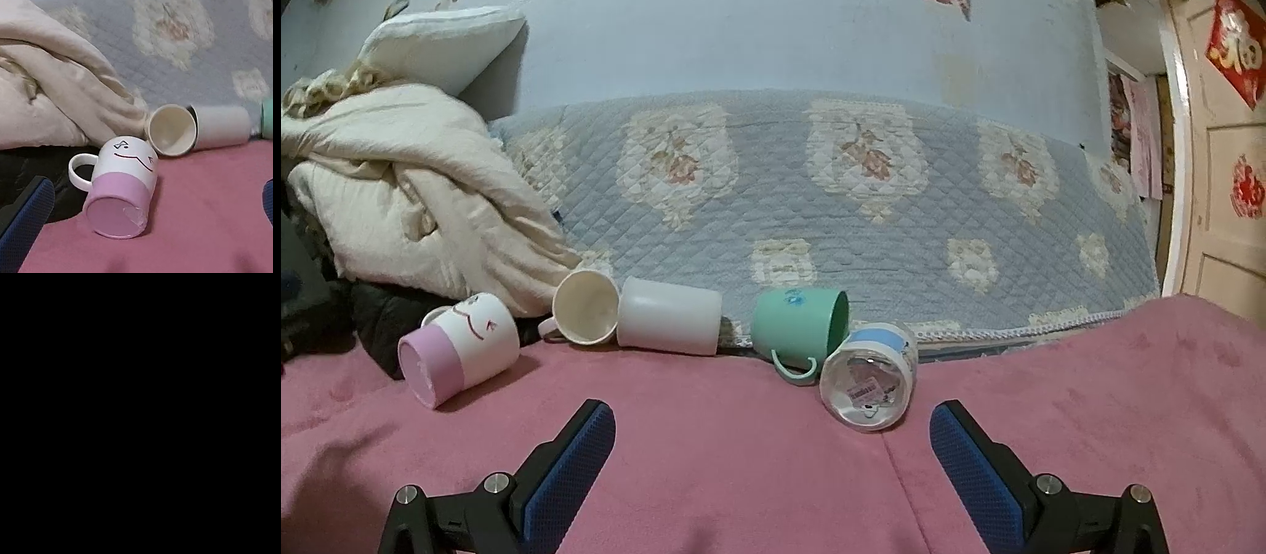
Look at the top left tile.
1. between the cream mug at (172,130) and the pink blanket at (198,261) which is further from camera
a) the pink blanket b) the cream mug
b
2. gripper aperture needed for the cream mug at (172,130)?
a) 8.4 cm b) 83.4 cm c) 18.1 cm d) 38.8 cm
a
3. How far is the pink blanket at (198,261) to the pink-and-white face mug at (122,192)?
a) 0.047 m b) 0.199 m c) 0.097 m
c
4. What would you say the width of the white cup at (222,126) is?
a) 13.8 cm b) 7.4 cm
b
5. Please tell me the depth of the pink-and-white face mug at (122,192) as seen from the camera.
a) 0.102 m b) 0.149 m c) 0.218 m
c
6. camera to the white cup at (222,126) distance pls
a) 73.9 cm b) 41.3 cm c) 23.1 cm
b
